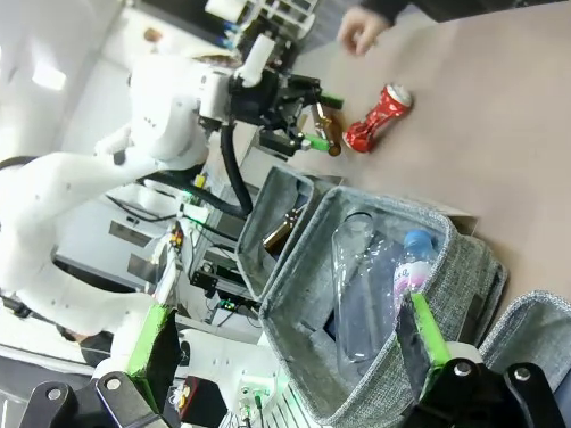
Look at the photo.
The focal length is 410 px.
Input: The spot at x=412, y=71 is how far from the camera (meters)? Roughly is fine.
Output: 0.66 m
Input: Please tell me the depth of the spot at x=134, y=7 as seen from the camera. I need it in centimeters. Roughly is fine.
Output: 465 cm
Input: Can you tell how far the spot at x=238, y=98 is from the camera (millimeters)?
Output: 615 mm
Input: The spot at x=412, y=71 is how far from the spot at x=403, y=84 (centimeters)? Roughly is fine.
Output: 3 cm
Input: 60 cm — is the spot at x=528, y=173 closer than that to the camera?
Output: Yes
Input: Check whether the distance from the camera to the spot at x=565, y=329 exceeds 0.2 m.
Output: Yes
